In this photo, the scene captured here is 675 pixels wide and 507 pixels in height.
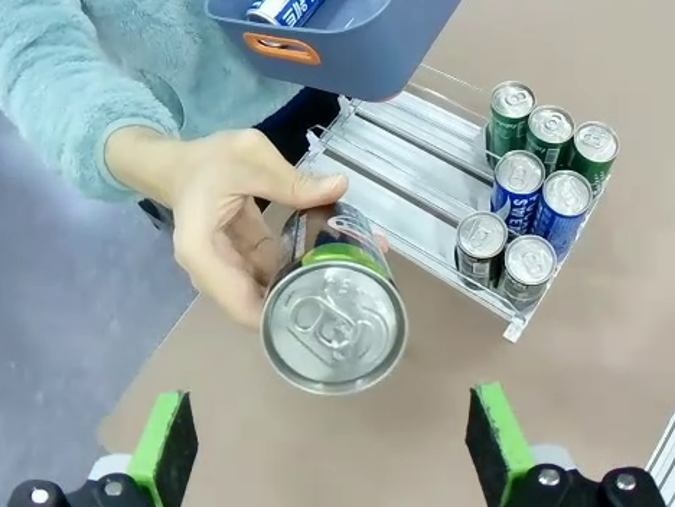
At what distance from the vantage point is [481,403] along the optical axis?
0.13 meters

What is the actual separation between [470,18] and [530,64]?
0.14m

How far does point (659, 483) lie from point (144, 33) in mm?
898

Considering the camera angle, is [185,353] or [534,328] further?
[185,353]

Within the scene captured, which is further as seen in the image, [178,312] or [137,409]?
[178,312]

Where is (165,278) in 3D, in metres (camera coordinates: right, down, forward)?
(-0.600, 0.088, 1.739)

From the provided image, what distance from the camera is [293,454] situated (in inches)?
23.17

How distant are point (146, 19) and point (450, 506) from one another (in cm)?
65.1

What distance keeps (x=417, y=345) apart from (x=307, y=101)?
436mm

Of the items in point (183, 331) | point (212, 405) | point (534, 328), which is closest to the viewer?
point (534, 328)

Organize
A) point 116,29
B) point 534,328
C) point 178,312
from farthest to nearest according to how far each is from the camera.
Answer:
point 178,312 > point 534,328 > point 116,29

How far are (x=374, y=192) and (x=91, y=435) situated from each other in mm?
1434

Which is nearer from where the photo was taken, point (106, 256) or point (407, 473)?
point (407, 473)

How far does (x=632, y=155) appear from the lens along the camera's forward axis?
0.63 metres

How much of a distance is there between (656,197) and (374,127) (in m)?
0.41

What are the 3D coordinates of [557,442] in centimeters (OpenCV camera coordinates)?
(25.1, 21.7, 53.0)

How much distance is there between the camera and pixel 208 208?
0.30m

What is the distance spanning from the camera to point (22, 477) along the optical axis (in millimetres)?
1539

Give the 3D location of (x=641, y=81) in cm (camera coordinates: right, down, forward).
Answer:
(46.5, -25.7, 66.7)

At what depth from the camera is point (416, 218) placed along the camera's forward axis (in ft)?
2.17

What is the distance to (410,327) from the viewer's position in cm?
61.6

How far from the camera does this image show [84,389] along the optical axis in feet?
5.36

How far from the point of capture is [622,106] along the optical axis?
659 mm
